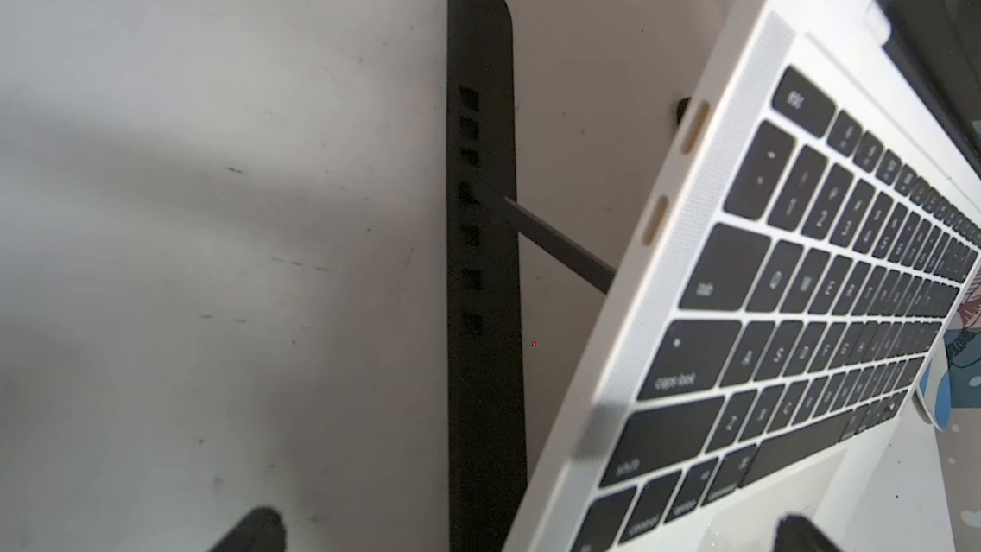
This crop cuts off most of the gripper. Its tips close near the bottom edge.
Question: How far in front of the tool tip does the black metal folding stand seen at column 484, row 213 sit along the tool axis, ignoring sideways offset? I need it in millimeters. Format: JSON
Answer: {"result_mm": 111}

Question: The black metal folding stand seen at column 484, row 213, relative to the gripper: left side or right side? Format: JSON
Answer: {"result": "left"}

